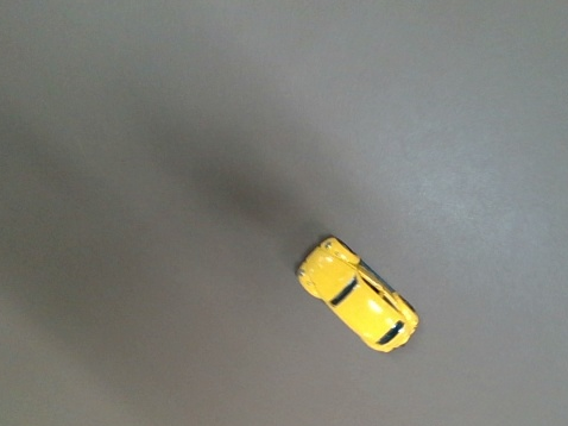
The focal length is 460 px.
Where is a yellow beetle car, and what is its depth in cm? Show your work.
Location: (333, 273)
Opposite edges: (310, 253), (406, 341)
Apparent size = √((406 - 310)² + (341 - 253)²) = 130 px
Physical size ≈ 10.5 cm
Distance = focal length · physical size / apparent size = 460 · 10.5 / 130 = 37.2 cm
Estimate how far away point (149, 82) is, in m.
0.37
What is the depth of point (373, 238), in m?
0.38
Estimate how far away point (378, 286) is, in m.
0.36
